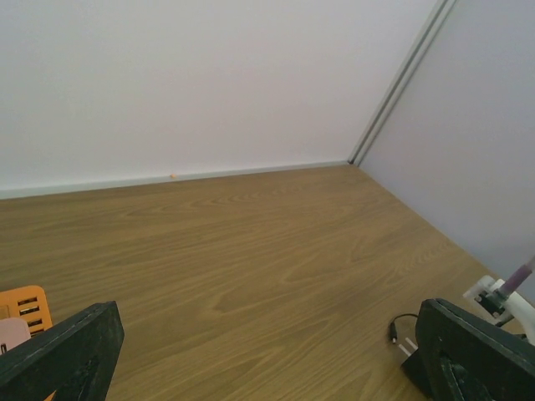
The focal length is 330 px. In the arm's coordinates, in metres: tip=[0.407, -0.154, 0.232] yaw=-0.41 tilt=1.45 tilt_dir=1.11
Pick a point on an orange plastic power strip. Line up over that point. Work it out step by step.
Orange plastic power strip: pixel (25, 302)
Spot straight below the gripper: below the picture
Gap right in the picture ≈ -0.140 m
Gap up in the picture ≈ 0.116 m
Picture right, in the arm's axes = (cos(yaw), sin(yaw)) = (cos(-0.41), sin(-0.41)) = (0.917, -0.399)
Picture up, in the arm's axes = (-sin(yaw), cos(yaw)) = (0.399, 0.917)
Move = gap right × picture right + gap up × picture up = -0.140 × (0.917, -0.399) + 0.116 × (0.399, 0.917) = (-0.082, 0.162) m
Goal = tip + move = (0.407, -0.154) + (-0.082, 0.162) = (0.325, 0.008) m
Length of the move = √((-0.082)² + 0.162²) = 0.182 m
Lined up already (within 0.02 m)? 0.182 ≥ 0.02, so no
